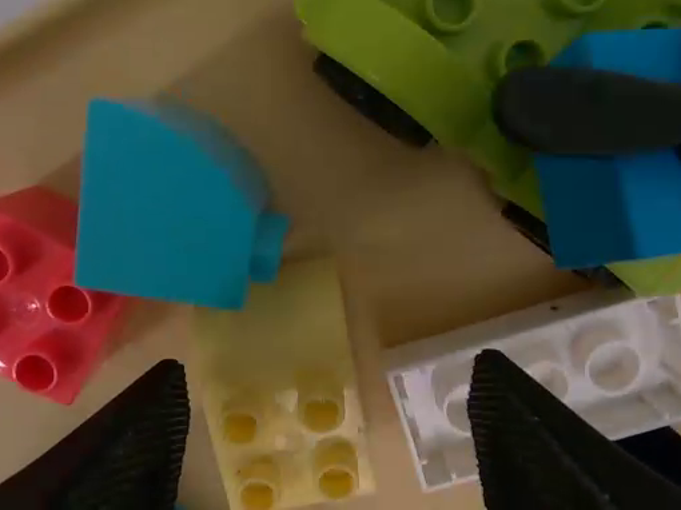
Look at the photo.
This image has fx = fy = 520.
Going left to right through the image, is the white brick seen at (556,370) the first of the white brick seen at (556,370) and the red brick seen at (22,297) you would count?
No.
To widen the gap between the translucent yellow brick seen at (281,390) and the red brick seen at (22,297) by moving only the translucent yellow brick seen at (281,390), should it be shoved left or right in the image?
Right.
A curtain drawn sideways across the camera's view hides the white brick seen at (556,370) sooner than the translucent yellow brick seen at (281,390). Was it drawn from the right or left?
Right.
